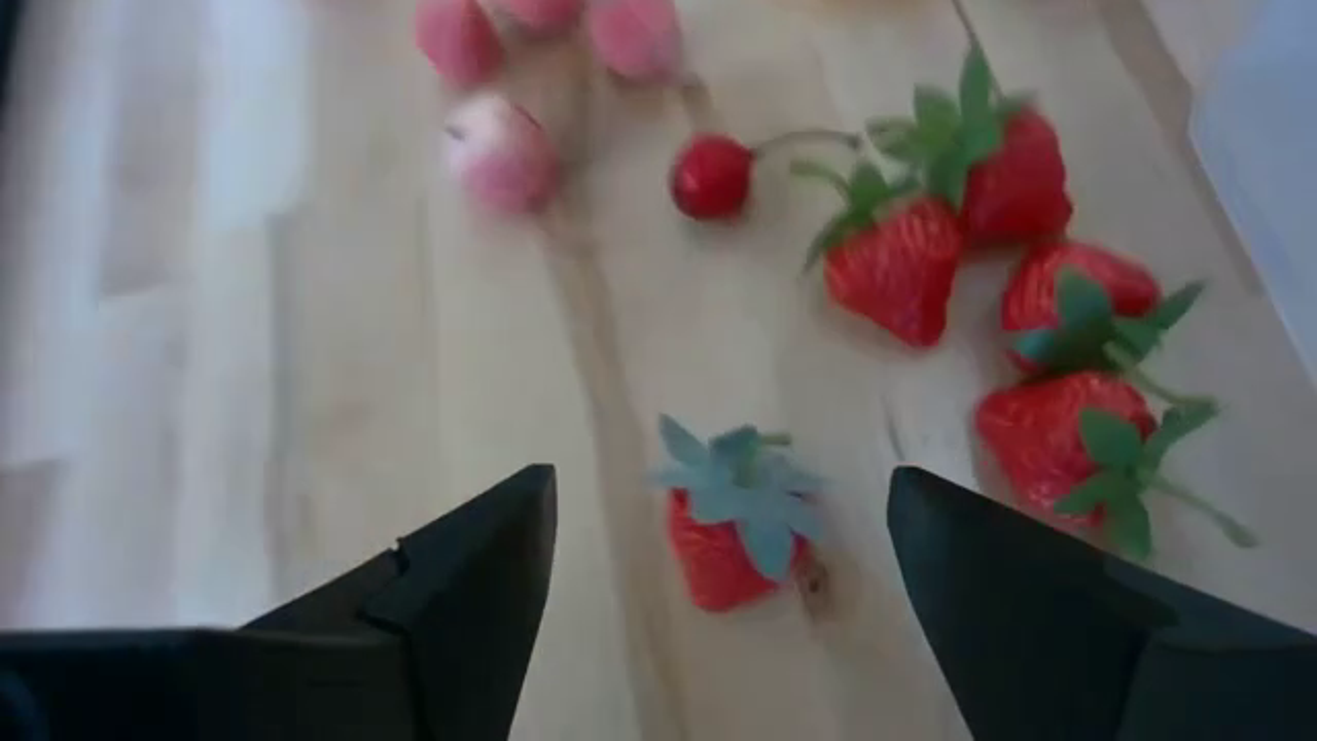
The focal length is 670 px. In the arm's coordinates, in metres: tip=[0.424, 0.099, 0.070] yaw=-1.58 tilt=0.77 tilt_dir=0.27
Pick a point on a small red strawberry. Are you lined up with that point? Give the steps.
Small red strawberry: at (980, 145)
Where the gripper would land, going straight down: (757, 530)
Gap right in the picture: about 0.057 m
Gap up in the picture: about 0.086 m
Picture right, in the arm's axes = (cos(yaw), sin(yaw)) = (cos(-1.58), sin(-1.58)) = (-0.009, -1.000)
Picture up, in the arm's axes = (-sin(yaw), cos(yaw)) = (1.000, -0.009)
Move = gap right * picture right + gap up * picture up = 0.057 * (-0.009, -1.000) + 0.086 * (1.000, -0.009) = (0.085, -0.058) m
Goal = tip + move = (0.424, 0.099) + (0.085, -0.058) = (0.509, 0.041) m
Length of the move = sqrt(0.085^2 + (-0.058)^2) = 0.103 m
Lined up (within 0.02 m)? 0.103 >= 0.02, so no
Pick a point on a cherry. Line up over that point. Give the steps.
Cherry: at (715, 161)
Where the gripper would land, going straight down: (757, 530)
Gap right in the picture: about -0.006 m
Gap up in the picture: about 0.095 m
Picture right, in the arm's axes = (cos(yaw), sin(yaw)) = (cos(-1.58), sin(-1.58)) = (-0.009, -1.000)
Picture up, in the arm's axes = (-sin(yaw), cos(yaw)) = (1.000, -0.009)
Move = gap right * picture right + gap up * picture up = -0.006 * (-0.009, -1.000) + 0.095 * (1.000, -0.009) = (0.095, 0.005) m
Goal = tip + move = (0.424, 0.099) + (0.095, 0.005) = (0.519, 0.104) m
Length of the move = sqrt(0.095^2 + 0.005^2) = 0.095 m
Lined up to begin with (within 0.02 m)? 0.095 >= 0.02, so no
